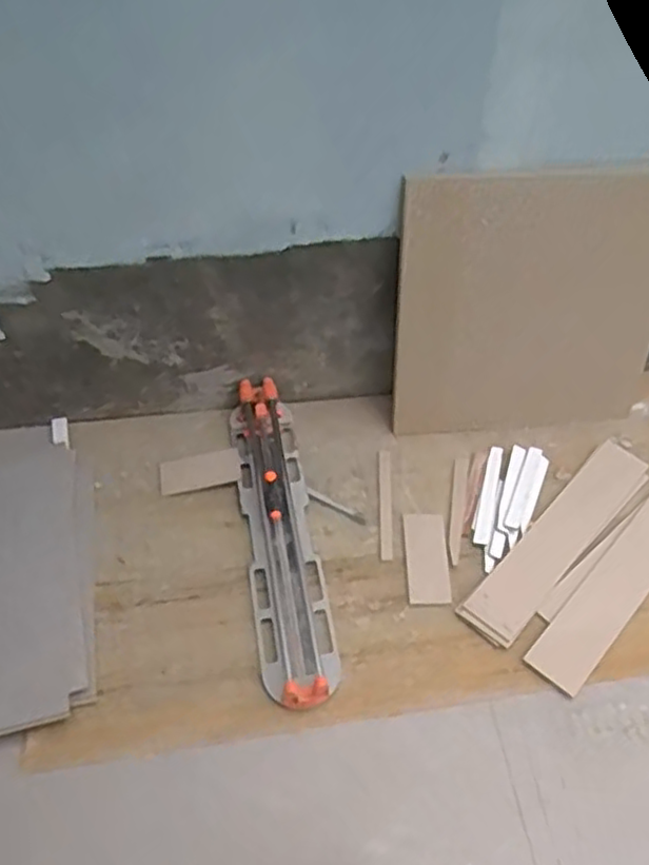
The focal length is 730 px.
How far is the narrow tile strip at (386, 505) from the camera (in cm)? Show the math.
Endpoints: (384, 450), (386, 561)
Actual span ~ 23.8 cm
Apparent span = sqrt((386 - 384)**2 + (561 - 450)**2) = 111 px
Depth = focal length * actual span / apparent span = 730 * 23.8 / 111 = 156.5 cm
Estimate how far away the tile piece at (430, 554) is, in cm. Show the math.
Endpoints: (423, 514), (430, 606)
Actual span ~ 18.9 cm
Apparent span = sqrt((430 - 423)**2 + (606 - 514)**2) = 92 px
Depth = focal length * actual span / apparent span = 730 * 18.9 / 92 = 150.0 cm
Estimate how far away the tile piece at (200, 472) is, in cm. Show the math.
Endpoints: (159, 480), (240, 464)
Actual span ~ 17.8 cm
Apparent span = sqrt((240 - 159)**2 + (480 - 464)**2) = 83 px
Depth = focal length * actual span / apparent span = 730 * 17.8 / 83 = 156.6 cm
